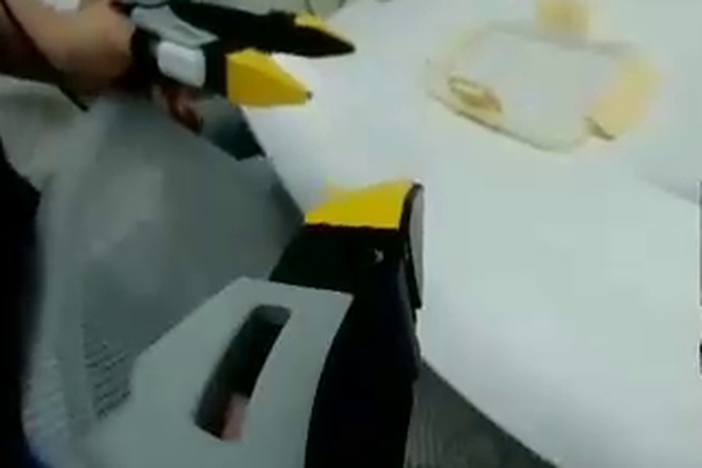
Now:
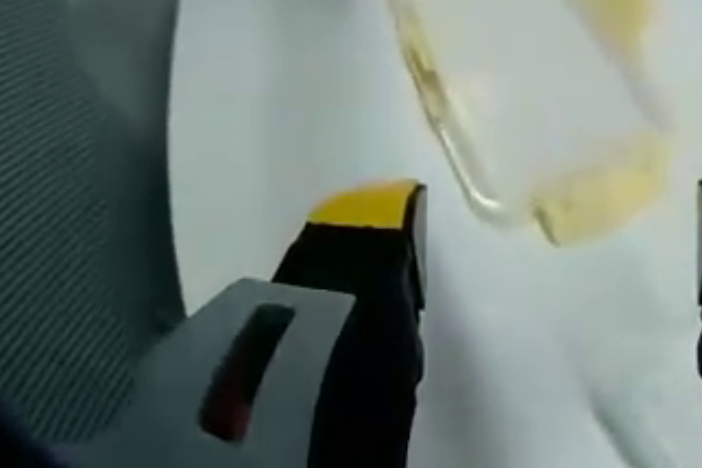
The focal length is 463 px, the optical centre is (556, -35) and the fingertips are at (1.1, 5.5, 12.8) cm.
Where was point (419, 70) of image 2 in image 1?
[473, 105]
